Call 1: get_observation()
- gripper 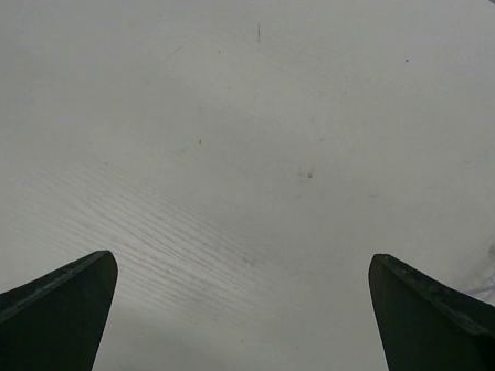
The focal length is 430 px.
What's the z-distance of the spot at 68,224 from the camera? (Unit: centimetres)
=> 30.9 centimetres
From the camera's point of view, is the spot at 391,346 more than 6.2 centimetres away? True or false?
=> True
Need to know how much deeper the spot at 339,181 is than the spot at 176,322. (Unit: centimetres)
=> 5.9 centimetres
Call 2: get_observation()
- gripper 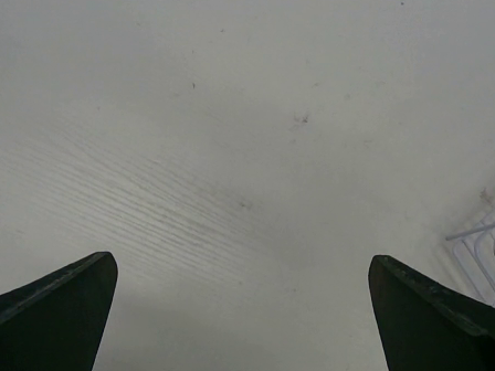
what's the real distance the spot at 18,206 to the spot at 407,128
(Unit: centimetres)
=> 32.1 centimetres
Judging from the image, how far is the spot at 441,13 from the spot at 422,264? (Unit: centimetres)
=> 24.4 centimetres
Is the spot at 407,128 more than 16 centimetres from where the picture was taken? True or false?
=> True
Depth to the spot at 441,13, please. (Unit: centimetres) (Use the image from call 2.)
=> 42.1 centimetres
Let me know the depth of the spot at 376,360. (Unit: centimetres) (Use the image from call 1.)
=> 33.7 centimetres
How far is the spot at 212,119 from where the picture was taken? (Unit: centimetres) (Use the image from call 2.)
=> 34.2 centimetres
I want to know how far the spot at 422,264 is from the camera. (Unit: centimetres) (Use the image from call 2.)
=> 37.0 centimetres
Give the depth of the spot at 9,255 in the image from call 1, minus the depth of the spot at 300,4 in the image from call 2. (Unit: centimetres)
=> -8.7 centimetres
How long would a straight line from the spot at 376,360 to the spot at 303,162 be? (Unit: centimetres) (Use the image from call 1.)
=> 17.3 centimetres
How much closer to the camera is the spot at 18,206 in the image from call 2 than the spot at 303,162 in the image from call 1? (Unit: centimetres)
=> 6.9 centimetres
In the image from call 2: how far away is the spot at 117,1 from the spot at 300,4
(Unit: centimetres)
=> 15.3 centimetres
